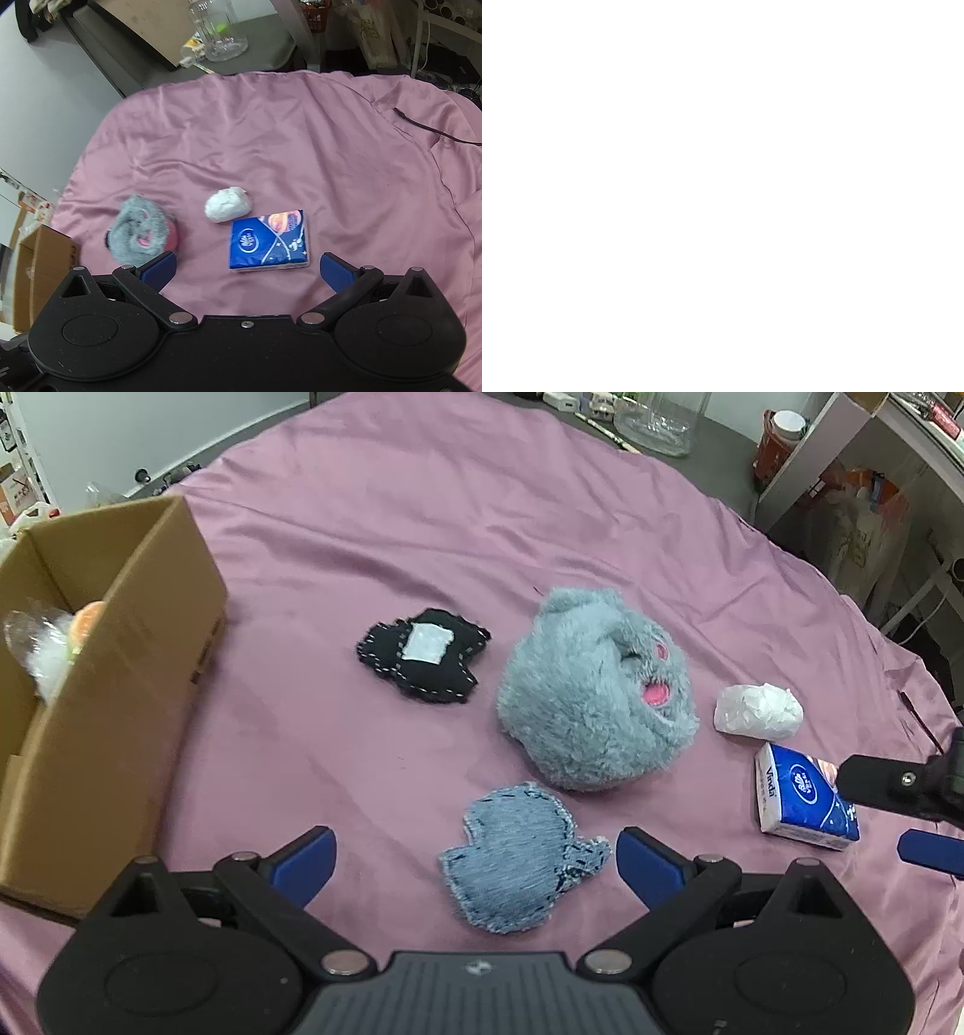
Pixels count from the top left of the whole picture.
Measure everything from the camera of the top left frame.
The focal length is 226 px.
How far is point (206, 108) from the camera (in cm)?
35.5
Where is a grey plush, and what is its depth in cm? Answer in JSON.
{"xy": [141, 228], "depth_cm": 21.9}
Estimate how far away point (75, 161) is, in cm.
116.5
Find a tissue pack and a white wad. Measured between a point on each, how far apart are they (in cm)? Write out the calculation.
Tissue pack: pixel (269, 238), depth ≈ 19.6 cm
White wad: pixel (228, 204), depth ≈ 21.4 cm
Gap across the image ≈ 4.8 cm
Depth gap = 21.4 - 19.6 = 1.8 cm
Distance = √(gap across the image² + depth gap²) = √(4.8² + 1.8²) = 5.1 cm
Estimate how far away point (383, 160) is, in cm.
21.9
